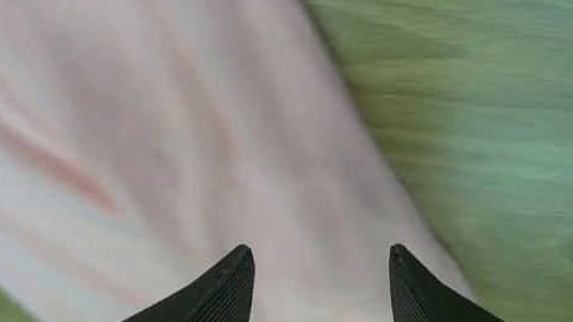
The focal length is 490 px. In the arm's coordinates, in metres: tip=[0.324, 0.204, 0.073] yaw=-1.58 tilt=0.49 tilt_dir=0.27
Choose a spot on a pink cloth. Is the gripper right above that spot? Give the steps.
Pink cloth: pixel (145, 112)
Where the gripper would land: (342, 187)
Offset right in the image ≈ -0.078 m
Offset up in the image ≈ 0.030 m
Image right, in the arm's axes = (cos(yaw), sin(yaw)) = (cos(-1.58), sin(-1.58)) = (-0.009, -1.000)
Image up, in the arm's axes = (-sin(yaw), cos(yaw)) = (1.000, -0.009)
Move = offset right * image right + offset up * image up = -0.078 * (-0.009, -1.000) + 0.030 * (1.000, -0.009) = (0.031, 0.078) m
Goal = tip + move = (0.324, 0.204) + (0.031, 0.078) = (0.355, 0.282) m
Length of the move = sqrt(0.031^2 + 0.078^2) = 0.084 m
Lined up (within 0.02 m)? 0.084 >= 0.02, so no
